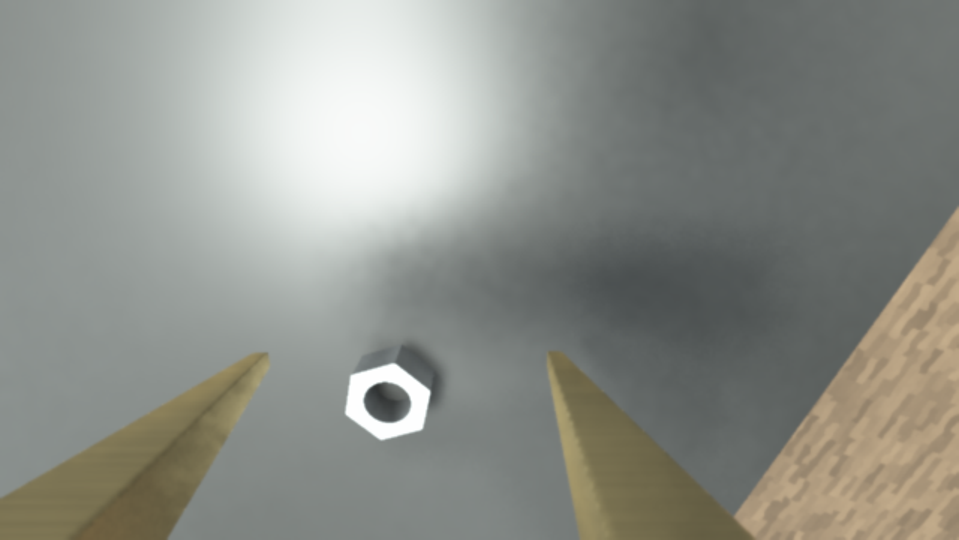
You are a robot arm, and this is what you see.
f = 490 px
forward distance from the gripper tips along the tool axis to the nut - 5.4 cm
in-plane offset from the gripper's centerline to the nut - left by 2.2 cm, then down by 5.7 cm
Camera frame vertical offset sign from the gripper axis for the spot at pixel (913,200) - up
